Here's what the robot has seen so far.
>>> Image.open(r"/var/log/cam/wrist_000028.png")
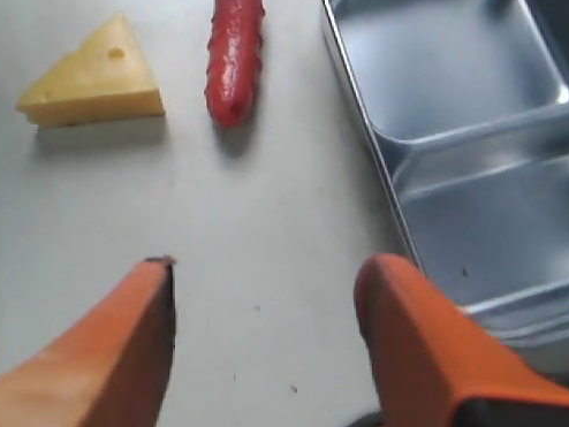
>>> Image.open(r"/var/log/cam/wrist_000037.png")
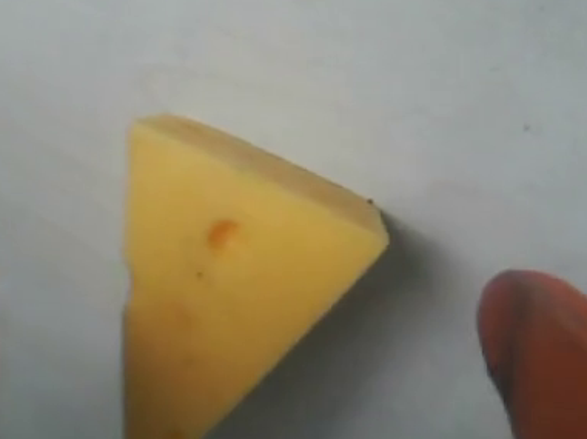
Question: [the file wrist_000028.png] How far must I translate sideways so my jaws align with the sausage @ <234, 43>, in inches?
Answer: 0.8 in to the left

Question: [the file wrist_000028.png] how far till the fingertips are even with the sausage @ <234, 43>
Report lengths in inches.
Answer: 7.9 in

